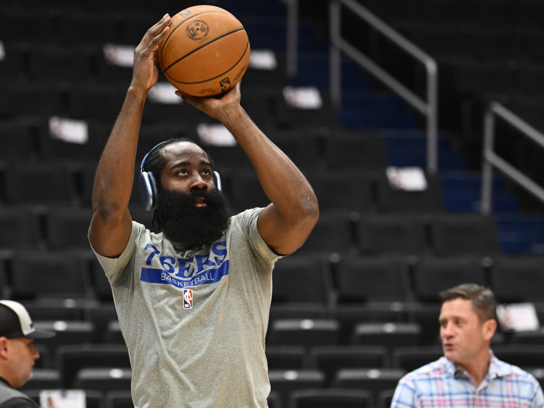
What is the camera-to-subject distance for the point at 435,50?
17.3 m

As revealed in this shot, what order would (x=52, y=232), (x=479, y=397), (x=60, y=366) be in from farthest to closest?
(x=52, y=232)
(x=60, y=366)
(x=479, y=397)

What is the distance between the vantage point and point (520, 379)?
6430 millimetres

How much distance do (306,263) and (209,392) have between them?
759 cm

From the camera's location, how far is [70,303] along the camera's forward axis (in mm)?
10042

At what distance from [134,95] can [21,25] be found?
40.3ft

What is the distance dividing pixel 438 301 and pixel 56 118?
141 inches

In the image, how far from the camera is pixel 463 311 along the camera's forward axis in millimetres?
6687

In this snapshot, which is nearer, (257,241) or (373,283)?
(257,241)

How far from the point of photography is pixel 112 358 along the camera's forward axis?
8.50 metres

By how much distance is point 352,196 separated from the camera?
13510 mm

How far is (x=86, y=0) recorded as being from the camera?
58.9 ft

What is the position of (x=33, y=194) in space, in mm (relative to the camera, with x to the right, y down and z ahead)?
(-1803, -75, 12384)

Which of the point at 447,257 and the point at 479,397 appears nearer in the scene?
the point at 479,397

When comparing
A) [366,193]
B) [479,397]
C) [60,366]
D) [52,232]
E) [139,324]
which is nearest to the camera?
[139,324]

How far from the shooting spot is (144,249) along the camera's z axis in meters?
4.23

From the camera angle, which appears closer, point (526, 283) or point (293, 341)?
point (293, 341)

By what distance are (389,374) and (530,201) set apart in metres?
7.55

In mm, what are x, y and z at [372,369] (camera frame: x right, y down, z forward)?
(563, 927, 9190)

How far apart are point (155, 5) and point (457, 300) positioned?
456 inches

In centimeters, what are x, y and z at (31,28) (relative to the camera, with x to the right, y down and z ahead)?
(-236, -172, 1608)

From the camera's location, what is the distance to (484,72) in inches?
650

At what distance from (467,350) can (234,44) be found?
2567mm
